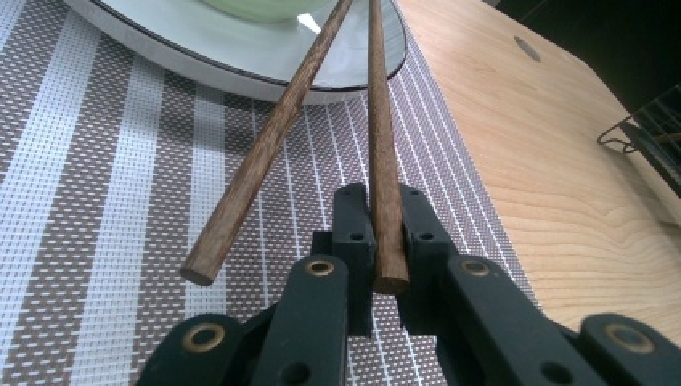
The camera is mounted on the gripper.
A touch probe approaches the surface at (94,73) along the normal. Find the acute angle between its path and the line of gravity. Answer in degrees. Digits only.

0

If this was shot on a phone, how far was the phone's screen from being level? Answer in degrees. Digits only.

45

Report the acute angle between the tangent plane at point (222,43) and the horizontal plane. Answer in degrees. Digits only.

1

